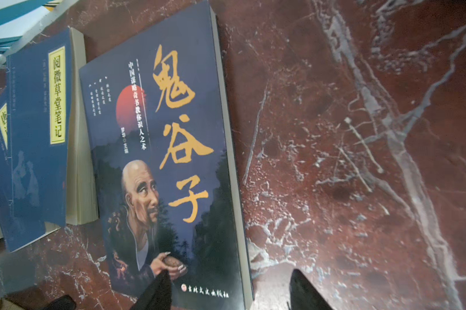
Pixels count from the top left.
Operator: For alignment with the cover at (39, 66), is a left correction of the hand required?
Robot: yes
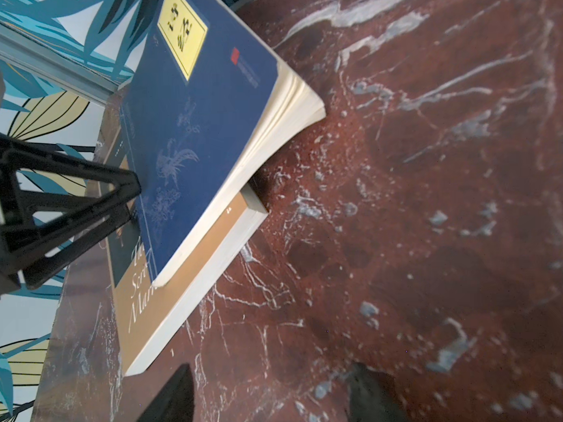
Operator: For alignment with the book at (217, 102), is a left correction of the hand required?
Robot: yes
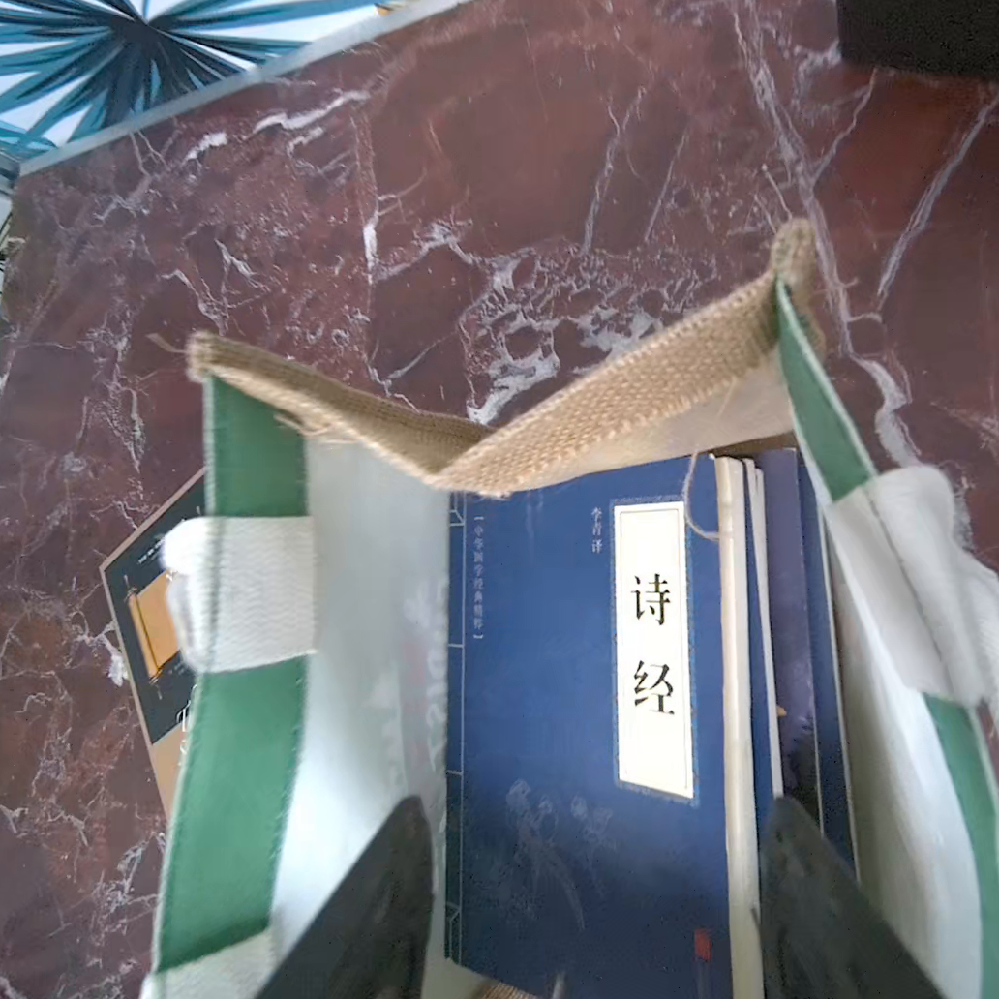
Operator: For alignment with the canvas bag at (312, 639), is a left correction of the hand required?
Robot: yes
